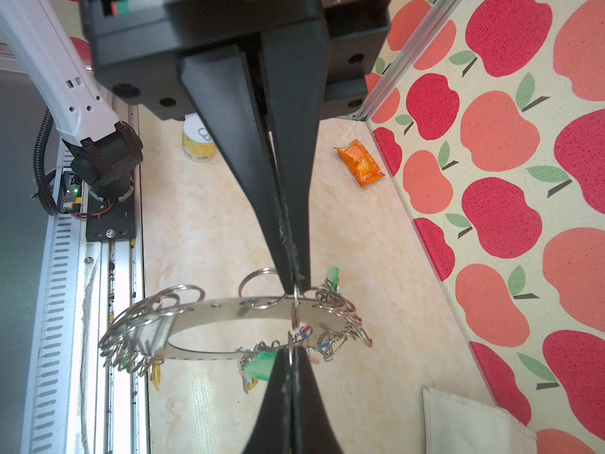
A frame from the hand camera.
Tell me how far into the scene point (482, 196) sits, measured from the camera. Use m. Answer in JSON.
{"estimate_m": 0.654}

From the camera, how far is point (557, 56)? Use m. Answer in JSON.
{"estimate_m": 0.520}

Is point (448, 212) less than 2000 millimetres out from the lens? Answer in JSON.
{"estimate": true}

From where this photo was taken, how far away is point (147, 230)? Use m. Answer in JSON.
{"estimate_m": 0.456}

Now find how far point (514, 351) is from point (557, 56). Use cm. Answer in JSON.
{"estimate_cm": 60.0}

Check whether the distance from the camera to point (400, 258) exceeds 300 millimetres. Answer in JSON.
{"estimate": true}

